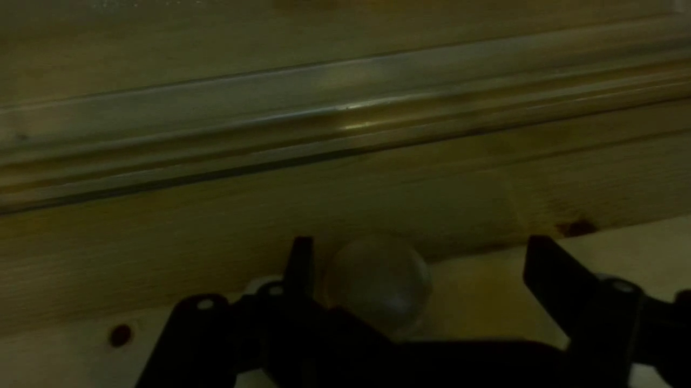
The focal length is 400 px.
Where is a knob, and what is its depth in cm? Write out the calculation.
Position in the image: (378, 280)
Edges: (334, 254), (426, 305)
Size in the image = √((426 - 334)² + (305 - 254)²) = 105 px
Physical size ≈ 4.3 cm
Depth = focal length × physical size / size in the image = 400 × 4.3 / 105 = 16.4 cm
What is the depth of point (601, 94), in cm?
22.3
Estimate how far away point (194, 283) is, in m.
0.176
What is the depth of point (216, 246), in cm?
18.4
